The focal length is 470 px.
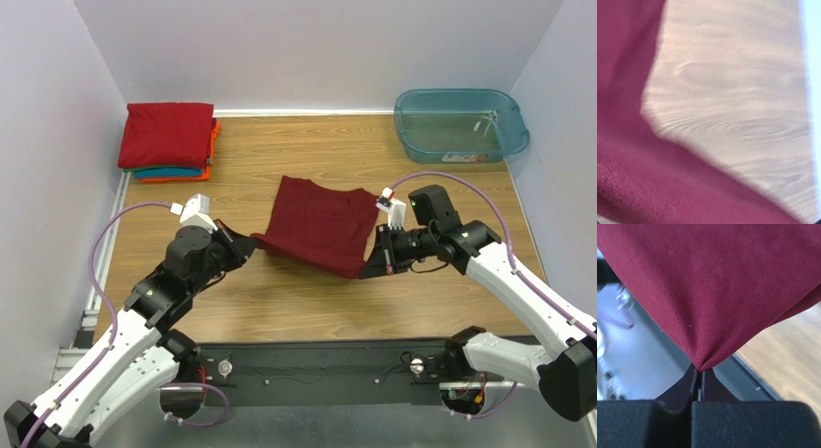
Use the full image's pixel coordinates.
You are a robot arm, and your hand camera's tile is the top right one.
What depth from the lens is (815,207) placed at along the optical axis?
82.1 centimetres

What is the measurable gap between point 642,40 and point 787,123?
0.355 metres

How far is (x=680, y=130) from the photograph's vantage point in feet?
1.702

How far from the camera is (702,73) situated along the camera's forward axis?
1.870ft

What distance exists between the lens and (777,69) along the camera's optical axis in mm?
748

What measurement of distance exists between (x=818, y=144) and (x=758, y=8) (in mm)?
260

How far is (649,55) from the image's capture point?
45.9cm

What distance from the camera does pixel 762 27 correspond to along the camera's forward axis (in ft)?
2.357

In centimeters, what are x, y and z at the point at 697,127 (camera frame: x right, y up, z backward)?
(-1.5, -1.8, -54.8)

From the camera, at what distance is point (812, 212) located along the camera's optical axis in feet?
2.653

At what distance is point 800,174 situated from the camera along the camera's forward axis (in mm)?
778

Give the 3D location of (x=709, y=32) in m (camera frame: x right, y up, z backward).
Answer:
(-0.002, 0.095, -0.591)

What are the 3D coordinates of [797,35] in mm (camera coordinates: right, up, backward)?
(134, 122, -824)

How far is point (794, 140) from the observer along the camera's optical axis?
0.774 m
